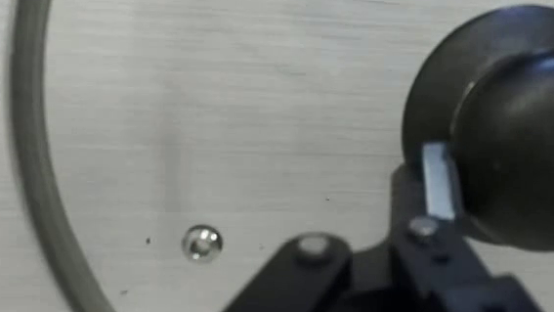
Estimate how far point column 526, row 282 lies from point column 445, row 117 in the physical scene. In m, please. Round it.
~0.25 meters.

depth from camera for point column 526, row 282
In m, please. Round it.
~0.38 meters.

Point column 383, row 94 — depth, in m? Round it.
~0.35 meters.

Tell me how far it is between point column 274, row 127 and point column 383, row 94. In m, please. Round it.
~0.06 meters.

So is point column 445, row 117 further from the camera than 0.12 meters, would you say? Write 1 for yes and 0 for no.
1

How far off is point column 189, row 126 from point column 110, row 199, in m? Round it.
~0.05 meters.

